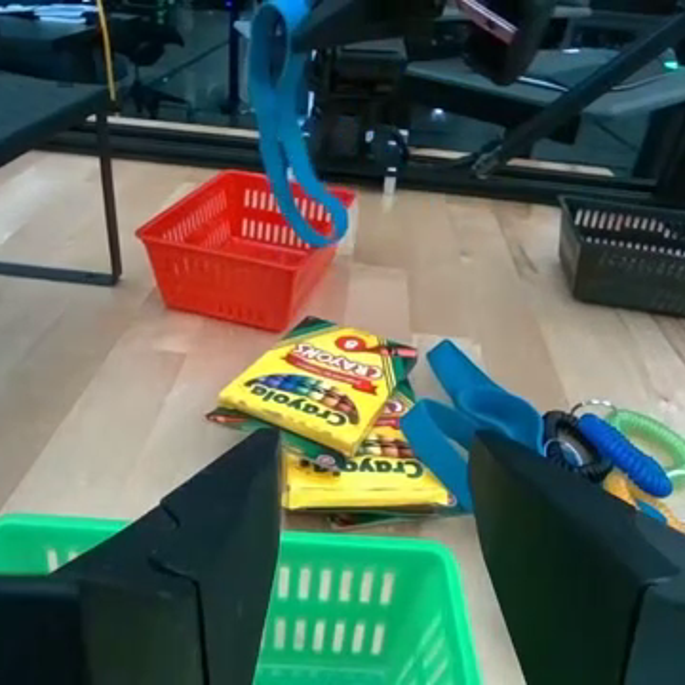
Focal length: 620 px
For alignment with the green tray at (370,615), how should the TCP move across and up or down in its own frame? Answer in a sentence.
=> It's 0.3 inches right and 3.8 inches down in the gripper's frame.
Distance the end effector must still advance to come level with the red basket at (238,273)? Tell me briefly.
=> About 10.6 inches along the axis.
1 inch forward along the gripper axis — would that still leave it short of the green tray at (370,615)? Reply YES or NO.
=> YES
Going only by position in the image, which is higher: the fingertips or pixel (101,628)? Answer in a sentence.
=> In the image, the fingertips appear higher than pixel (101,628).
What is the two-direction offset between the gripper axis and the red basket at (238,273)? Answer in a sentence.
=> It's 2.2 inches left and 1.2 inches down.
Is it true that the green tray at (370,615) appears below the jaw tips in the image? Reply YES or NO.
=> YES.
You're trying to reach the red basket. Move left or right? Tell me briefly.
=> Easy: left.
